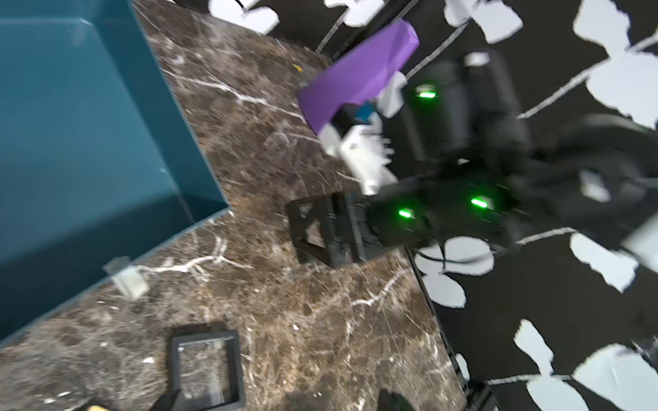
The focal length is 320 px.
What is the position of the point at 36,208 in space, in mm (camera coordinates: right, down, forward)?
(-211, 2, 207)

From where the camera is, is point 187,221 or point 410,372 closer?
point 187,221

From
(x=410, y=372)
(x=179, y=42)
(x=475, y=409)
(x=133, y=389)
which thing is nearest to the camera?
(x=133, y=389)

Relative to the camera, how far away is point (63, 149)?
228 millimetres

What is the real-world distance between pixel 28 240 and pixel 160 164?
11.6 cm

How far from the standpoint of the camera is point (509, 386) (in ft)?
2.079

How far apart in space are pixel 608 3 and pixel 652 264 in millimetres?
493

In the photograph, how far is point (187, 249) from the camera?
33.6cm

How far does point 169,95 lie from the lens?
25.5cm

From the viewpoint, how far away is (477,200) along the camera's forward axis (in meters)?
0.239

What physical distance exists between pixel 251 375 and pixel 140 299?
0.138 meters

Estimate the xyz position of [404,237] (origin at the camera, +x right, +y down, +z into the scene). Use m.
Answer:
(0.063, 0.027, 0.291)

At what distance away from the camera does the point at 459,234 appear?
0.864ft

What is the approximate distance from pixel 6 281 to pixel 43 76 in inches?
5.82

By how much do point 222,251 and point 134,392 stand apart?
158 mm

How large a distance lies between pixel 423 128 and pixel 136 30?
0.234 meters

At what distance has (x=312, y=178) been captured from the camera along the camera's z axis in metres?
0.537

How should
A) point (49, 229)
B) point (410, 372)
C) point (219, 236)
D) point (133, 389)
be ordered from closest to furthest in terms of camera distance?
1. point (49, 229)
2. point (133, 389)
3. point (219, 236)
4. point (410, 372)

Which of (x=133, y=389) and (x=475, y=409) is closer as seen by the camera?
(x=133, y=389)

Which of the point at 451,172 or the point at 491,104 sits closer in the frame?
the point at 491,104

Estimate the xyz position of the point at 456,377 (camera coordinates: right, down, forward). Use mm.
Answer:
(236, 305, 625)

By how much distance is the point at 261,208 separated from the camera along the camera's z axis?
0.435 meters

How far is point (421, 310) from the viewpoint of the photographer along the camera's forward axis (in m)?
0.598
